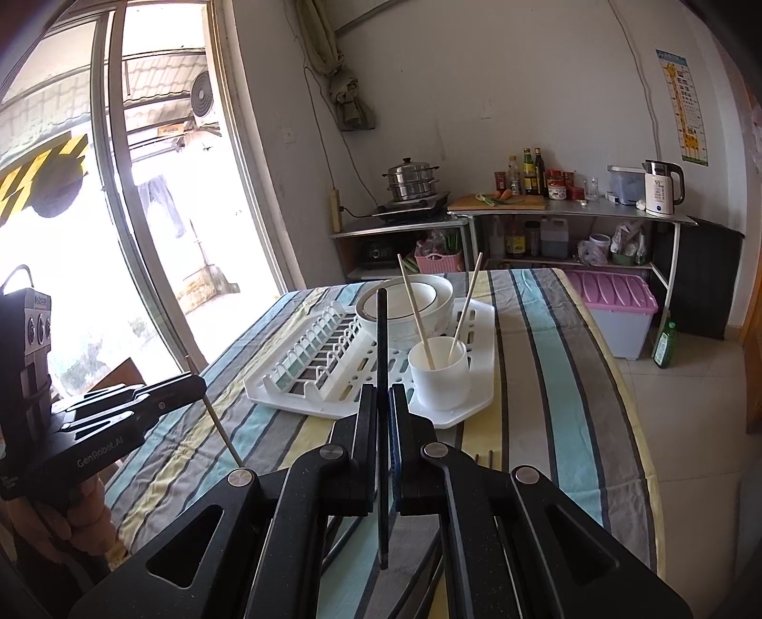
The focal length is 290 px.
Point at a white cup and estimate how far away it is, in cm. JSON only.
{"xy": [443, 387], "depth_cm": 30.5}
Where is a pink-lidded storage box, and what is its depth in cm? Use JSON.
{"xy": [623, 306], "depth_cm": 94.4}
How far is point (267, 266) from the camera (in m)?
1.40
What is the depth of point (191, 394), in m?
0.17
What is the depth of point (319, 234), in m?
1.44
